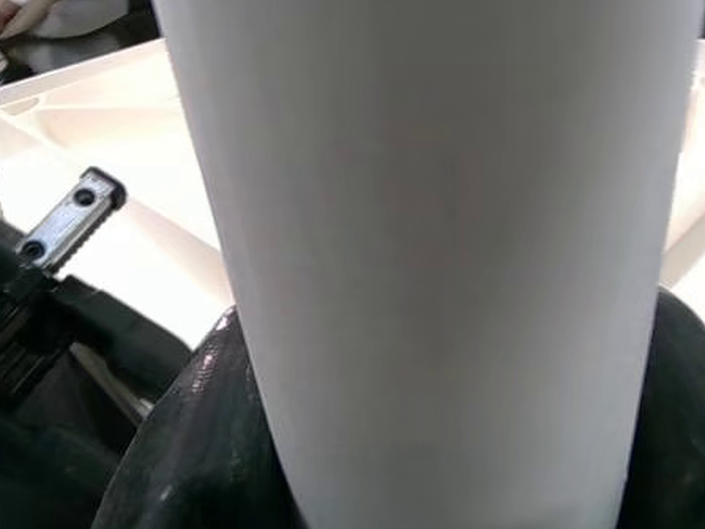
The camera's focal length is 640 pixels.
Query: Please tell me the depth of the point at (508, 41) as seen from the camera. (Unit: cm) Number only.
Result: 4.3
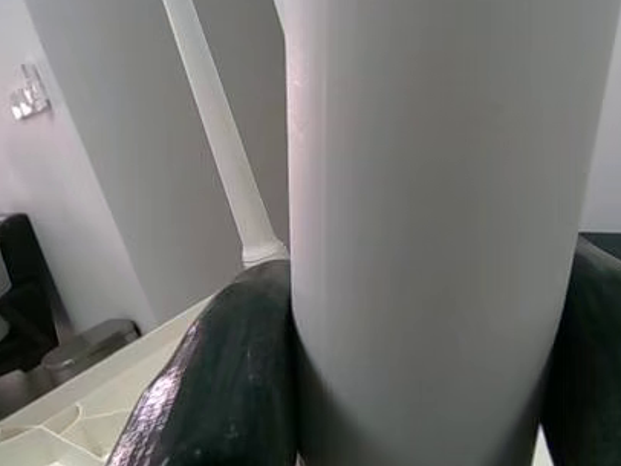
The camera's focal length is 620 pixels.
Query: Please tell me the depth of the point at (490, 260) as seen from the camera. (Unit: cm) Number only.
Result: 6.1
